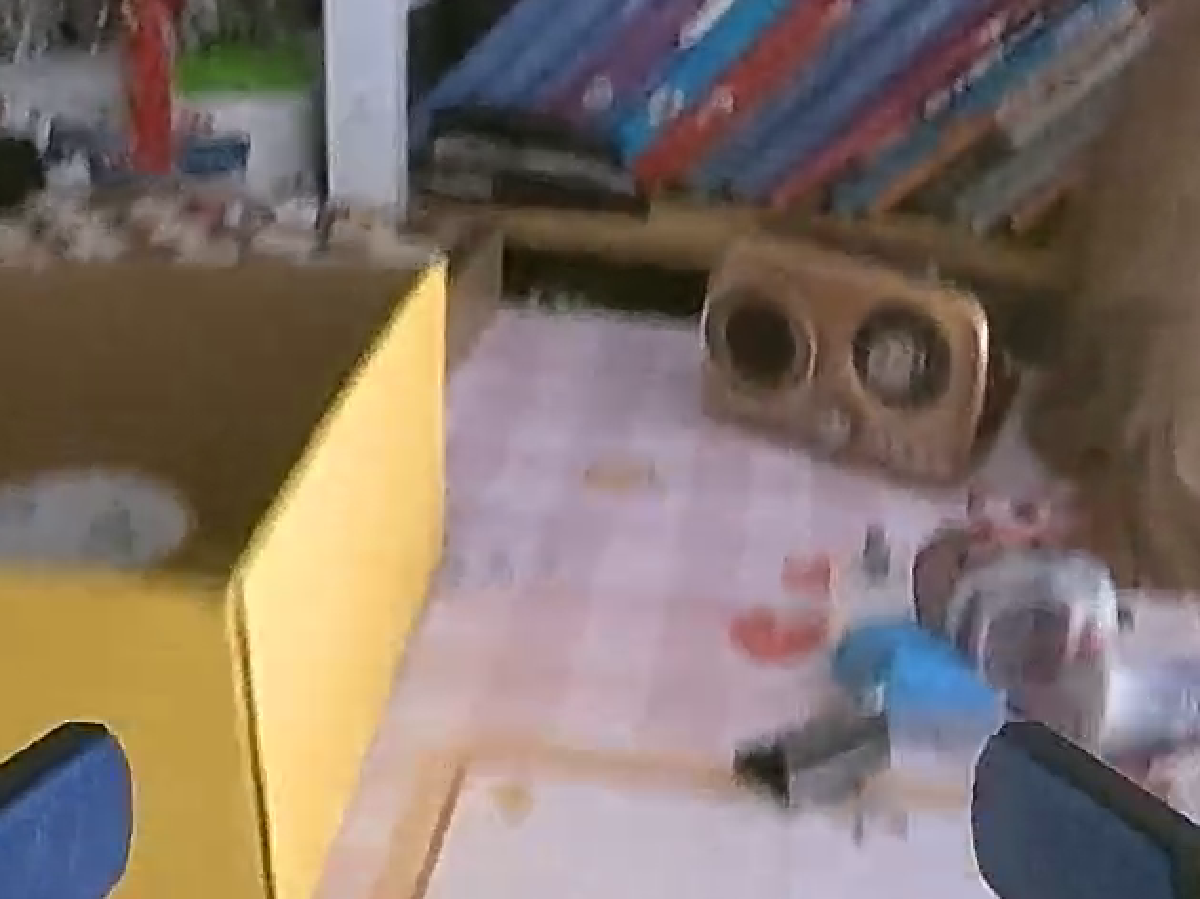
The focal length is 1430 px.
> If this photo were cut into a left photo and a right photo, which one, left or right, would the wooden speaker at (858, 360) mostly fit into?
right
> Would you be wrong to say the wooden speaker is in neither the centre nor the right of the picture?
yes
